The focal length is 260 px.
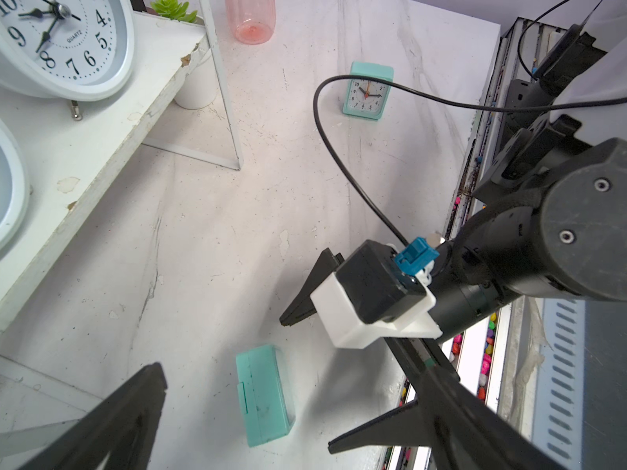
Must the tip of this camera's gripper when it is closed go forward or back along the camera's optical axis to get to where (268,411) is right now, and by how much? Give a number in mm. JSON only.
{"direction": "forward", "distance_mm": 97}

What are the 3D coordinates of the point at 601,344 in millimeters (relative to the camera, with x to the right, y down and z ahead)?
(301, 108, 298)

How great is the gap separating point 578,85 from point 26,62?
1.113 feet

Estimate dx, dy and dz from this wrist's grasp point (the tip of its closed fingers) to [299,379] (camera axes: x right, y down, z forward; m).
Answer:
(-0.008, 0.083, 0.162)

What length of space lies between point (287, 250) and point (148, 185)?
20.6 cm

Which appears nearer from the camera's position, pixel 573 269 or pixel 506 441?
pixel 506 441

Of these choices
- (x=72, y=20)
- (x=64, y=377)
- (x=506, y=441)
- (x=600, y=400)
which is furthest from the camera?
(x=600, y=400)

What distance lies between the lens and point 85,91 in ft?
0.470

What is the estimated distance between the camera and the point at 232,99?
415 mm

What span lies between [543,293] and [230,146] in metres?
0.364

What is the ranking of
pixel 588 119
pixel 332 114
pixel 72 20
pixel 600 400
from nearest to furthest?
pixel 72 20
pixel 588 119
pixel 600 400
pixel 332 114

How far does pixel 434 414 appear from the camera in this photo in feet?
0.312

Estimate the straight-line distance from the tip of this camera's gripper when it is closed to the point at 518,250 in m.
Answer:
0.139

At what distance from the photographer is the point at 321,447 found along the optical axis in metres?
0.237

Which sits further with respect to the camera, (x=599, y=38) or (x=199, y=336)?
(x=599, y=38)

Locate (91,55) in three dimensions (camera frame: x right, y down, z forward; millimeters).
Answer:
(-137, -104, 151)

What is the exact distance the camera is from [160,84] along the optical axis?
0.180m

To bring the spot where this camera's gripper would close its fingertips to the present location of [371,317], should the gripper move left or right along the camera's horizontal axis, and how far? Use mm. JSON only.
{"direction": "right", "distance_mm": 33}

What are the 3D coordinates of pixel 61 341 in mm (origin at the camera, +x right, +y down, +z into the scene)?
(-257, 101, 250)

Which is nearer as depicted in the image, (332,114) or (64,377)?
(64,377)

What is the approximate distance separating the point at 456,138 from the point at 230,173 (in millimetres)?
344

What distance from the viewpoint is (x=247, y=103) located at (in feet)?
1.358

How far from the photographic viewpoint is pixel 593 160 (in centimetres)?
14.5

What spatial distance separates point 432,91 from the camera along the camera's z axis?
0.462m

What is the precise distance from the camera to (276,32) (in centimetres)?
50.3

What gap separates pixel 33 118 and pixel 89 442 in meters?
0.205

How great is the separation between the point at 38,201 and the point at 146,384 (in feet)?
0.426
